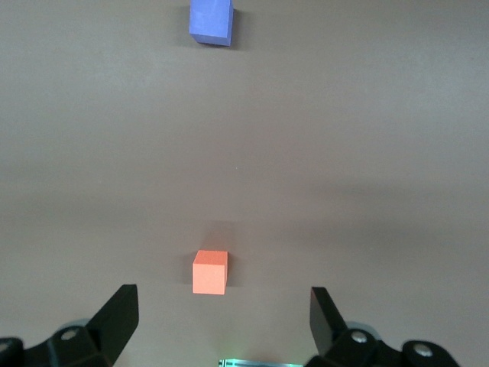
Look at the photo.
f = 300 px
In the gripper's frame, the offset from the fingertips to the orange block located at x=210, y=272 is 54 mm left, 152 mm down and 383 mm forward.
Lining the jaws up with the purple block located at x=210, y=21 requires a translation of 41 mm left and 274 mm up.
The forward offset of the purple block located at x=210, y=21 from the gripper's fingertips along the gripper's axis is 317 mm.
